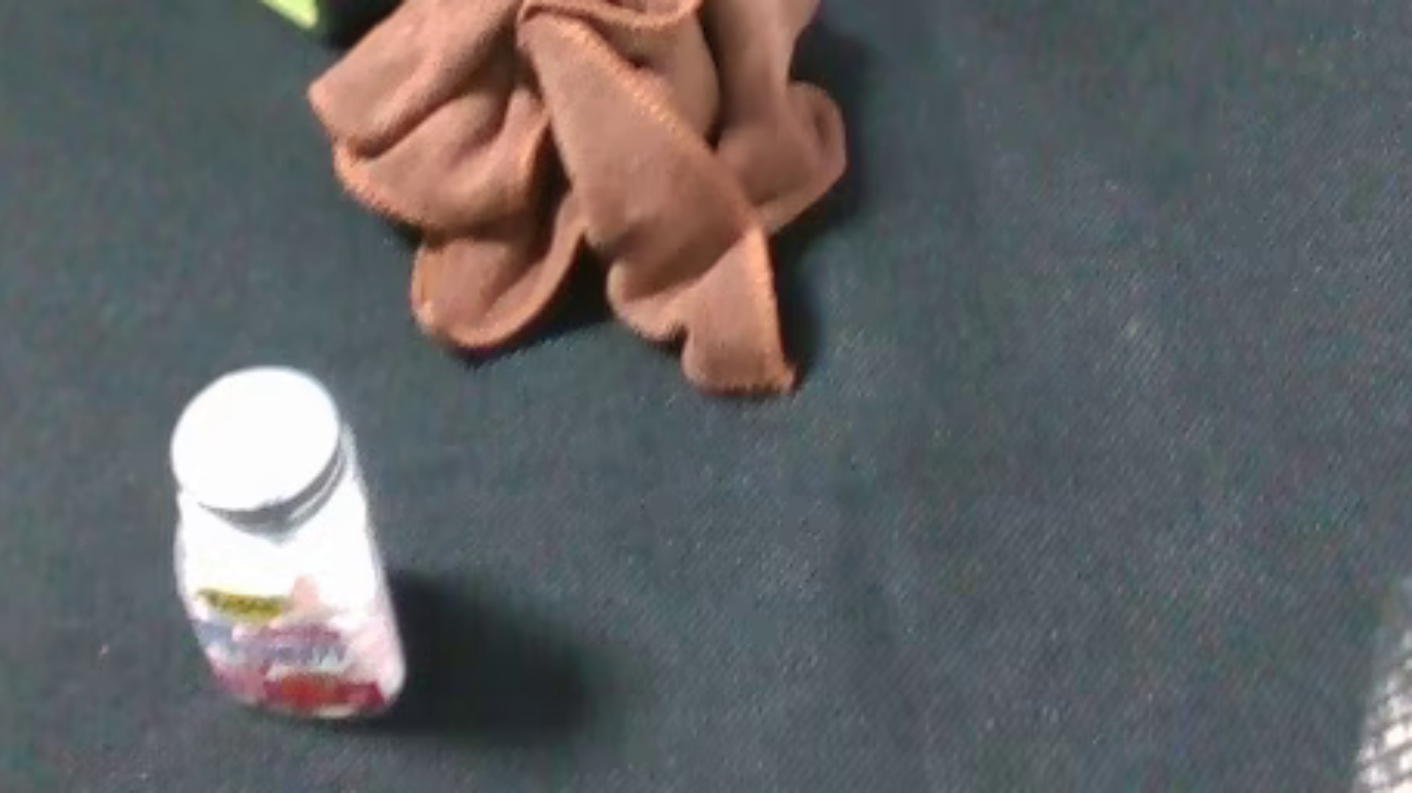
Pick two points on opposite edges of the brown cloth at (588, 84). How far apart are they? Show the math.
Physical span ≈ 13.0 cm
Endpoints: (372, 33), (844, 146)
Span in the image = √((844 - 372)² + (146 - 33)²) = 485 px
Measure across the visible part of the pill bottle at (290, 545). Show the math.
Physical span ≈ 3.9 cm
Endpoints: (178, 571), (368, 528)
Span in the image = √((368 - 178)² + (571 - 528)²) = 195 px
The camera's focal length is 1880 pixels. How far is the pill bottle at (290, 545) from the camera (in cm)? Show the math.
Depth = focal length × physical span / span in the image = 1880 × 3.9 / 195 = 37.6 cm
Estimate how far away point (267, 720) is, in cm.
41.0
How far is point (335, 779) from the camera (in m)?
0.401
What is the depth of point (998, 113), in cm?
51.8
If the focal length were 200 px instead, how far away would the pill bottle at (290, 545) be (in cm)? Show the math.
Depth = focal length × physical span / span in the image = 200 × 3.9 / 195 = 4.0 cm
